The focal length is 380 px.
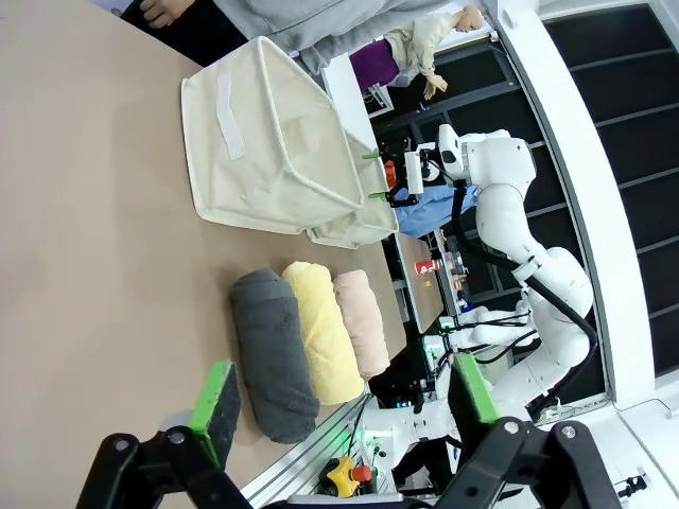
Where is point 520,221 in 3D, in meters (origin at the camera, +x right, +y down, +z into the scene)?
(0.340, -0.074, 0.665)

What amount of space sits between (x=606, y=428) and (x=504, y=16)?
4.60 metres

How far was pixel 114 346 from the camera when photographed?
0.952 feet

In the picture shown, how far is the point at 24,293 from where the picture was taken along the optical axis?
22.1 centimetres

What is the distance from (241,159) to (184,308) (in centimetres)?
18.3

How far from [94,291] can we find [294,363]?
239 millimetres

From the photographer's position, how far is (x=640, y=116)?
3069 mm

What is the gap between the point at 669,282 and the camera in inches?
119.58

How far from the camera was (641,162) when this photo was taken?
3.12 meters

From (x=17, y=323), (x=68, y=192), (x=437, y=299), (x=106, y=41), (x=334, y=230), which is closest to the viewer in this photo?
(x=17, y=323)

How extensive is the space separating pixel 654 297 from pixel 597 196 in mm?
1275

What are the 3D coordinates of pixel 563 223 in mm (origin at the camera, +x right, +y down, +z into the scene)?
(2468, -409, 3723)

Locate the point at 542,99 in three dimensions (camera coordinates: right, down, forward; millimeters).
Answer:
(2191, -1736, 3493)

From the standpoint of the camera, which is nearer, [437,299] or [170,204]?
[170,204]

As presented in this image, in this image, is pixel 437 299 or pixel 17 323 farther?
pixel 437 299

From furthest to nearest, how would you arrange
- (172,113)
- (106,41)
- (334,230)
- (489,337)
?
(489,337), (334,230), (172,113), (106,41)

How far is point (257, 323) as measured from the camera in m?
0.43

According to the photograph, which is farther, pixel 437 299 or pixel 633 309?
pixel 633 309

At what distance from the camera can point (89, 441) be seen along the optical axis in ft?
0.77

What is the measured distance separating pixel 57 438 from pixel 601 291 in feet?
14.03

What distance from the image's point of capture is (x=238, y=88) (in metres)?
0.44

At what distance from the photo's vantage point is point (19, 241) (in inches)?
8.82

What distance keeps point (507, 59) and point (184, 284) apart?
4617 millimetres
